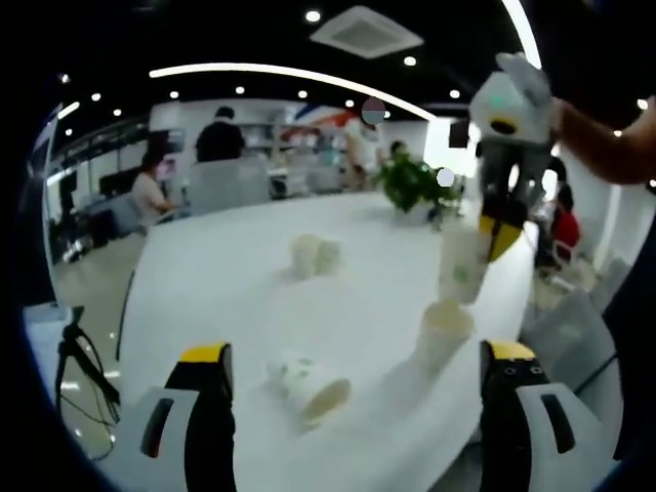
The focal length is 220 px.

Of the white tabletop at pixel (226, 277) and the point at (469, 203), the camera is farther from the point at (469, 203).
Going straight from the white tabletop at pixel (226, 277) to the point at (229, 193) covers 73.1 cm.
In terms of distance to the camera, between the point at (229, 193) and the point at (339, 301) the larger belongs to the point at (229, 193).
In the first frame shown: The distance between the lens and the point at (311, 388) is 18.7 cm.
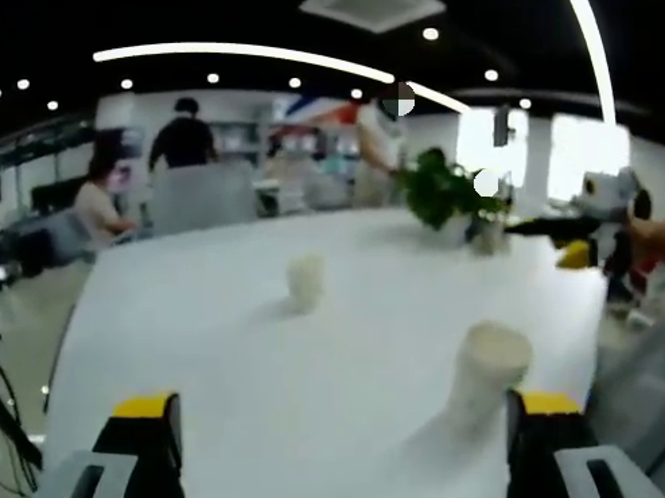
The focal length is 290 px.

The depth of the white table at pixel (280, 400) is 28.7 cm.
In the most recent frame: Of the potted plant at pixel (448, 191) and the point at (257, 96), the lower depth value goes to the potted plant at pixel (448, 191).
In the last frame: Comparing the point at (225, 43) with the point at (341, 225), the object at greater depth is the point at (225, 43).
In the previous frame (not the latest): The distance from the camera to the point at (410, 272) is 55.3 cm.
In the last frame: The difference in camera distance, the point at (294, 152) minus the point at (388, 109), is 378.5 cm.
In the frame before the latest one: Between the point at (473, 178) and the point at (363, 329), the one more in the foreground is the point at (363, 329).
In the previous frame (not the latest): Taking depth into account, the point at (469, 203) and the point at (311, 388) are 197.8 cm apart.
